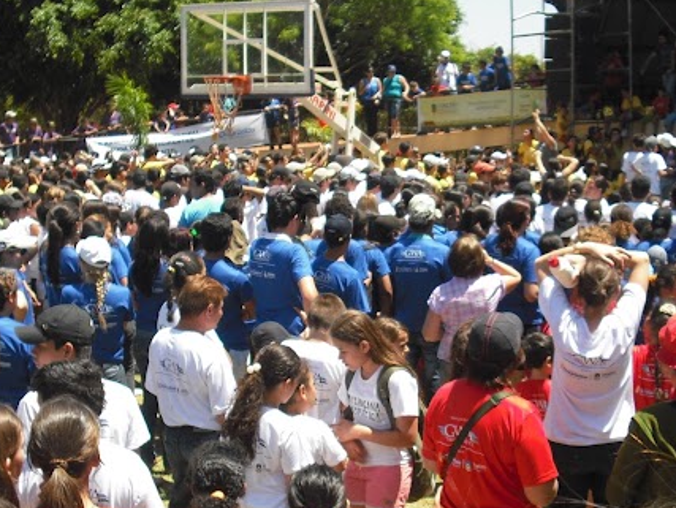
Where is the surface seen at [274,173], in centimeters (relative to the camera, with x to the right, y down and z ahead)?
(-60, -77, 1078)

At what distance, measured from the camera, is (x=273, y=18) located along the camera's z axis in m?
21.8

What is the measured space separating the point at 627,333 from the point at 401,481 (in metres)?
1.29

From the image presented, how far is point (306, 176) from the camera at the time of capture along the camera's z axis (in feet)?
42.5

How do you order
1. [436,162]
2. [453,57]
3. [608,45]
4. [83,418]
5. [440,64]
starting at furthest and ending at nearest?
[453,57], [440,64], [608,45], [436,162], [83,418]

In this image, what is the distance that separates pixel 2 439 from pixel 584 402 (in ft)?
8.33

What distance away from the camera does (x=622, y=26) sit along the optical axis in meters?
22.1

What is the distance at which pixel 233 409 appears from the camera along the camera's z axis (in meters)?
4.69

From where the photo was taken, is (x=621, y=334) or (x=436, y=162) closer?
(x=621, y=334)

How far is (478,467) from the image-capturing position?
406 centimetres

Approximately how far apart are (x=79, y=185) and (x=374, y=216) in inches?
221

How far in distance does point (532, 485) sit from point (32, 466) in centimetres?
174

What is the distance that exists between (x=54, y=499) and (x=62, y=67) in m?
25.7

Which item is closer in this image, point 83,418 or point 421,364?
point 83,418

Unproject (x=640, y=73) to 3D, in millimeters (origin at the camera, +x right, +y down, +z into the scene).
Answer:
(5923, -3537, 21820)

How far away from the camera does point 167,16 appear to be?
28664 mm

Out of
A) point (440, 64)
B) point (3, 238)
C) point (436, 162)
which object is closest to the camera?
point (3, 238)

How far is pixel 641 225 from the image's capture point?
8.11m

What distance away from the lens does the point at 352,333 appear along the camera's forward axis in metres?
5.04

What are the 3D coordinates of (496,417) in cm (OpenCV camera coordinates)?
(57, 59, 403)

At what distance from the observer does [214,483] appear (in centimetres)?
404

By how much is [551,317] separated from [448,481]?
1061mm

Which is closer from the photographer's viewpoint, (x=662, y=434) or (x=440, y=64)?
(x=662, y=434)
